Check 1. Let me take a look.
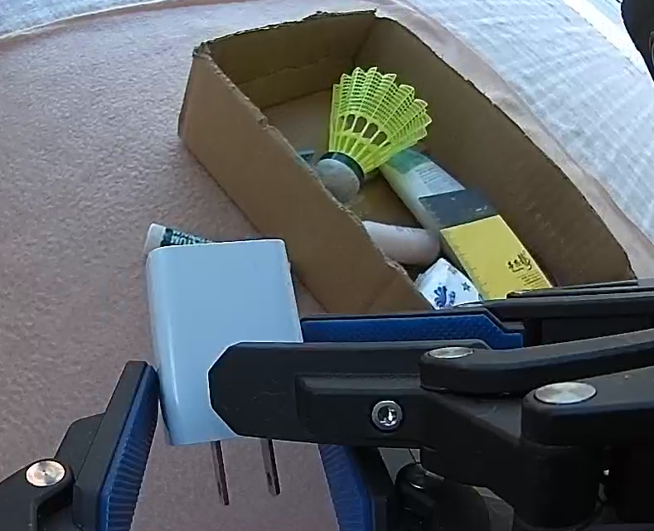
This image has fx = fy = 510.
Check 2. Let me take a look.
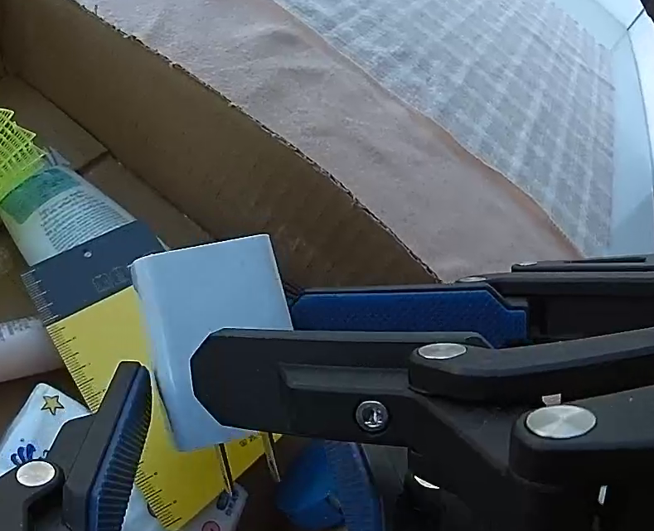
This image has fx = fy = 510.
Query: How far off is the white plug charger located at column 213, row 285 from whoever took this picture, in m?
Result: Around 0.112 m.
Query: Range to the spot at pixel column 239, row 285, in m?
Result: Close to 0.114 m.
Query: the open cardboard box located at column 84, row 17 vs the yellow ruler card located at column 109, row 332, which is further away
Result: The open cardboard box sits farther back.
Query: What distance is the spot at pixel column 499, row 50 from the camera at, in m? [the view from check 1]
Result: It's about 0.566 m away.
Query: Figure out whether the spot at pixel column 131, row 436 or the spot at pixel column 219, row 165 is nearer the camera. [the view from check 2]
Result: Going with the spot at pixel column 131, row 436.
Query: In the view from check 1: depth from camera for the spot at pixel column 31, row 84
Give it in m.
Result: 0.265 m, roughly.
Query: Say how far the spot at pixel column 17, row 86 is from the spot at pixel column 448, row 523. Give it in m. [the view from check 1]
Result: Roughly 0.320 m in a straight line.
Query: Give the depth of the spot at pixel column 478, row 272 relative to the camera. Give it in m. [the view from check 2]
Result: About 0.294 m.
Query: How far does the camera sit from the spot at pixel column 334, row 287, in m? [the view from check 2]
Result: It's about 0.210 m away.
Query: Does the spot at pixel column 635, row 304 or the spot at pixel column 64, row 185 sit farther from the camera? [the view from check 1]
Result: My answer is the spot at pixel column 64, row 185.
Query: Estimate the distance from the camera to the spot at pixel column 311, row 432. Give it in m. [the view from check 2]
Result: Estimated at 0.081 m.
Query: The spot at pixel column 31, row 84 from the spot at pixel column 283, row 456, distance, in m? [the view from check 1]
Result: The distance is about 0.262 m.
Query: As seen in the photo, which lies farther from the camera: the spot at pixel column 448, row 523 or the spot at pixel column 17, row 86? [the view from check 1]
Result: It's the spot at pixel column 17, row 86.
